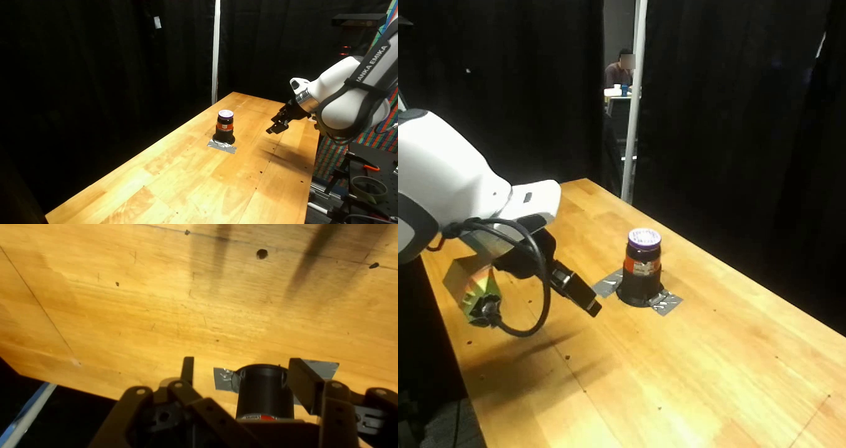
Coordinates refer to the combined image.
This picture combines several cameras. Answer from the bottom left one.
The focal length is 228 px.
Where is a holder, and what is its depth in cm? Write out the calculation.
Position in the image: (265, 395)
Opposite edges: (264, 364), (265, 416)
Size in pixels = √((265 − 264)² + (416 − 364)²) = 52 px
Real size ≈ 7.2 cm
Distance = focal length × real size ÷ size in pixels = 228 × 7.2 ÷ 52 = 31.6 cm
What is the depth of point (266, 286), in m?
0.224
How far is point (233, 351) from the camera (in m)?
0.320
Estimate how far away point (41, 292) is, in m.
0.317
